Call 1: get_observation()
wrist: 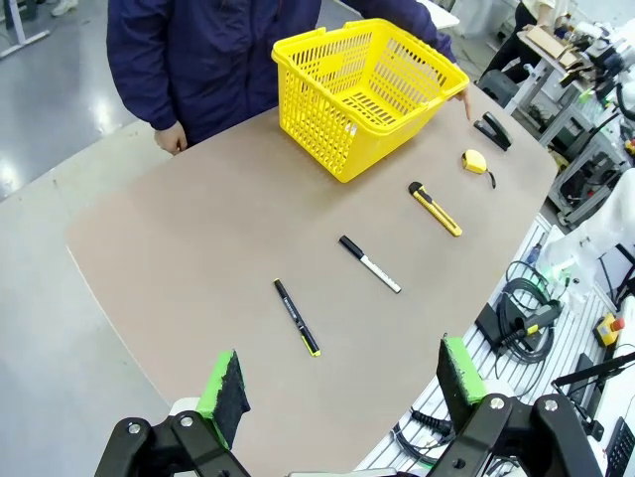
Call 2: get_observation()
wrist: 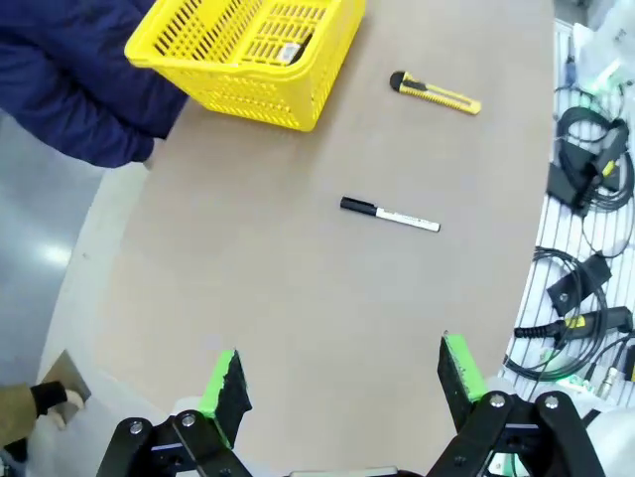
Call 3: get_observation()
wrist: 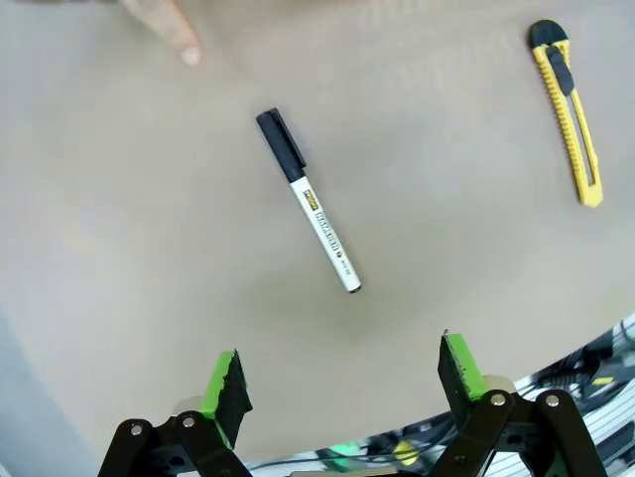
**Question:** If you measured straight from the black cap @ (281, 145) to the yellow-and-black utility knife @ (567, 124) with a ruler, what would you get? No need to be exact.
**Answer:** 209mm.

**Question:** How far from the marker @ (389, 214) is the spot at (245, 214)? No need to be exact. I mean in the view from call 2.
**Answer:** 201mm.

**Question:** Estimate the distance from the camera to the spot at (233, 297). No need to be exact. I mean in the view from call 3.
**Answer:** 267mm.

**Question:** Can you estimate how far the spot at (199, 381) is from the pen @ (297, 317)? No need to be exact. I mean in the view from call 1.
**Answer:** 175mm.

